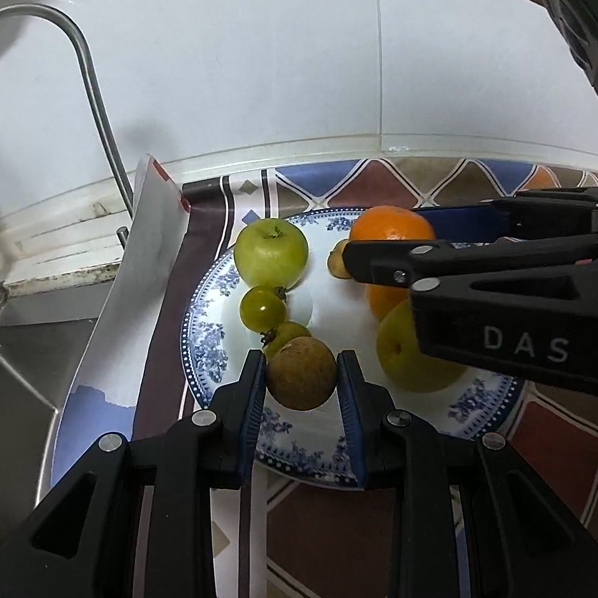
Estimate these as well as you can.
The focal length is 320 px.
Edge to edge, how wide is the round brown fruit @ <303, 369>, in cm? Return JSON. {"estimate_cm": 2.8}
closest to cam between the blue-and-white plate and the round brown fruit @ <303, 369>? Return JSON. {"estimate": "round brown fruit"}
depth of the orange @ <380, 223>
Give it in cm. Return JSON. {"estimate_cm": 13.7}
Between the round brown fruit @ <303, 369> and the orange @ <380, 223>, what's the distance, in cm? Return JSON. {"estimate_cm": 7.3}
